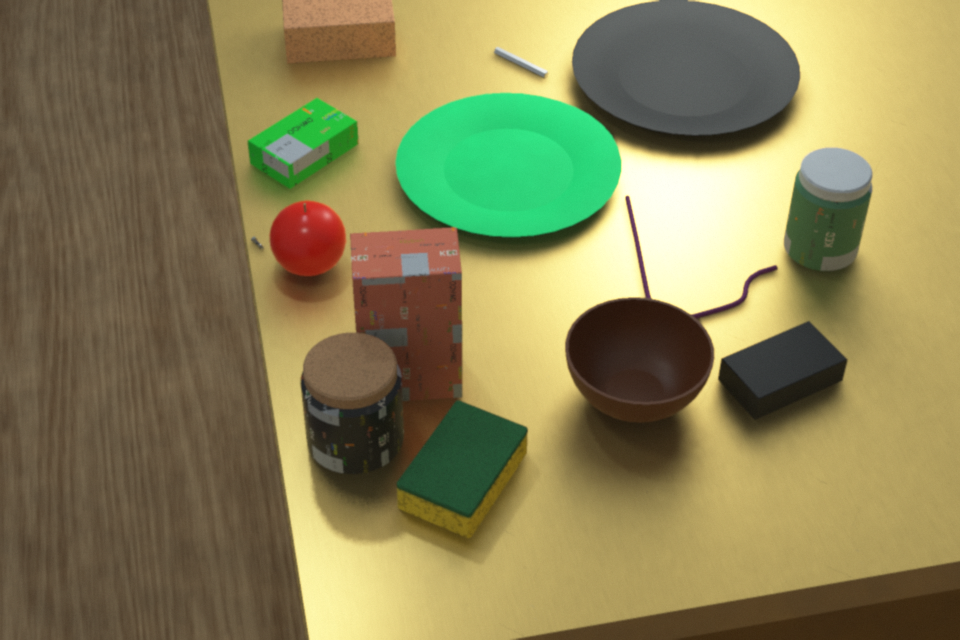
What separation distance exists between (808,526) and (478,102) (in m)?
0.662

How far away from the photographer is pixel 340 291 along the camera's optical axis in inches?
63.74

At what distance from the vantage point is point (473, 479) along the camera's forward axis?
140.1 cm

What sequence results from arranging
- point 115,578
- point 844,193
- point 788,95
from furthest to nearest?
point 115,578, point 788,95, point 844,193

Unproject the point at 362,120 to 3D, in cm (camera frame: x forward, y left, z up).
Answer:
(181.8, 13.4, 22.7)

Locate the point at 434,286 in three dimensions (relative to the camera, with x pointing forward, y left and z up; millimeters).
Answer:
(1411, 40, 30)

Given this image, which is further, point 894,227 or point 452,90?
point 452,90

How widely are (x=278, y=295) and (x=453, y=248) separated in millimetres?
265

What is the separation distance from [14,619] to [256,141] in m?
0.917

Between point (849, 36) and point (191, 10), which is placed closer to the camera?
point (849, 36)

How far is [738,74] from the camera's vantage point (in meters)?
1.877

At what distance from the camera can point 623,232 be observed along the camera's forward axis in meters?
1.685

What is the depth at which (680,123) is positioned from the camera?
5.901 feet

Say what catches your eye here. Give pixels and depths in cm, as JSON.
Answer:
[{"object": "sponge", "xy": [462, 468], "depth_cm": 141.0}]

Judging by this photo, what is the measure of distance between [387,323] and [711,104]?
1.923 feet

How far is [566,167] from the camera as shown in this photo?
1754 millimetres

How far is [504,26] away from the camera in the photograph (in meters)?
1.951

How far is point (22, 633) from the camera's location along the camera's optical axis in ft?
7.386
